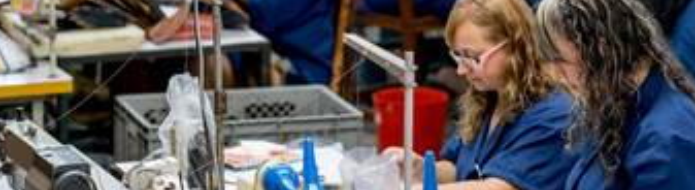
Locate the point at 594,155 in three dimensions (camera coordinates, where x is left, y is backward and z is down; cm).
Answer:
(-41, -398, 10)

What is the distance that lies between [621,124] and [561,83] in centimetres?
34

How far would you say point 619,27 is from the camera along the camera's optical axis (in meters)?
3.85

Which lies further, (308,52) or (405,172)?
(308,52)

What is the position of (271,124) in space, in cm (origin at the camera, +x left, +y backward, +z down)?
(18, -559, 7)

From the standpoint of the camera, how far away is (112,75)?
5905mm

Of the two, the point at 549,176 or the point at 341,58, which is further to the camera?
the point at 341,58

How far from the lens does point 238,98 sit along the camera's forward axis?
5843 millimetres

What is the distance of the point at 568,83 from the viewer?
395 centimetres

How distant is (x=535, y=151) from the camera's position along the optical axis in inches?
174

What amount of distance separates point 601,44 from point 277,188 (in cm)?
63

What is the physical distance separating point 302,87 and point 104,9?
61cm

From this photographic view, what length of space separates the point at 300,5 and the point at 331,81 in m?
0.23

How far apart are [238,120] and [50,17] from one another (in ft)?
1.73

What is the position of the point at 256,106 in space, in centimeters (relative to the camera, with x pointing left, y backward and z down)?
(22, -587, 3)

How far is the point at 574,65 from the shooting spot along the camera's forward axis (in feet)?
12.7

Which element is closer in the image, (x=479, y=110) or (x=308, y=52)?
(x=479, y=110)

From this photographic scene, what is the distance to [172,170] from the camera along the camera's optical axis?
4.15 metres

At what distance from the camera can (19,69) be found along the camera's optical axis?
581 cm

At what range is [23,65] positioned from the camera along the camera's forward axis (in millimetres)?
5856

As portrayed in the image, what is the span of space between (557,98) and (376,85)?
3.13 metres

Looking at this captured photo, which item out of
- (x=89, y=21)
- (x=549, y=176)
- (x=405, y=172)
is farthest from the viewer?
(x=89, y=21)

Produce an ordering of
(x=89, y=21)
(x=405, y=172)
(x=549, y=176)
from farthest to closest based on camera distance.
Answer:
(x=89, y=21), (x=549, y=176), (x=405, y=172)
